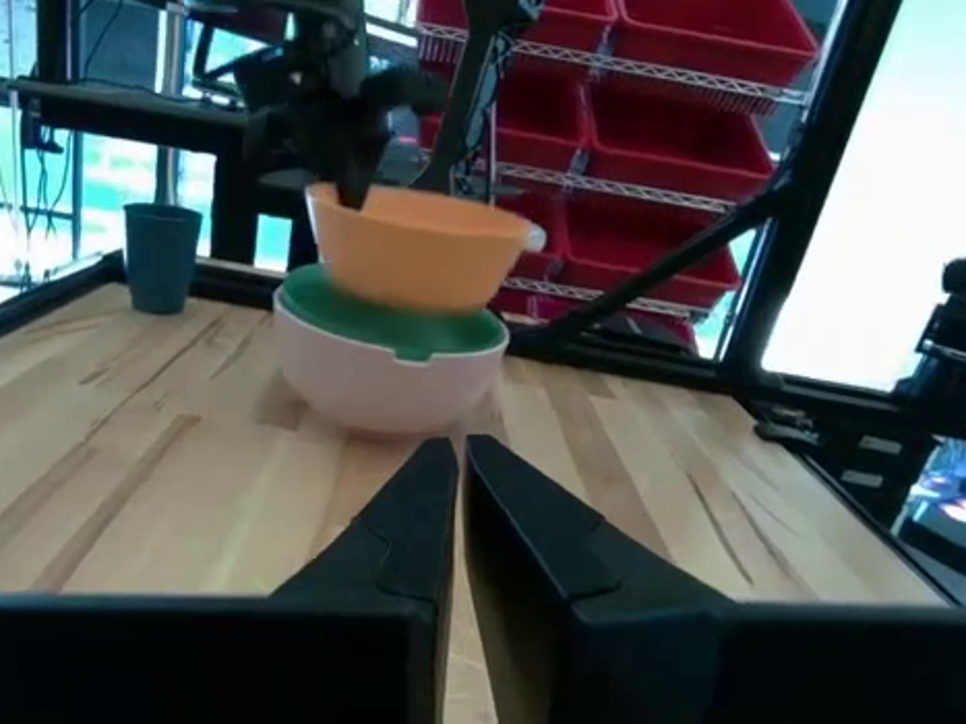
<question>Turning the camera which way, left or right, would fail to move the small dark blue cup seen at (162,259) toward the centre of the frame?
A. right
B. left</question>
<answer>A</answer>
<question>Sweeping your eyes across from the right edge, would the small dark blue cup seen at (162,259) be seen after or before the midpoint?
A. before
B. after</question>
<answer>B</answer>
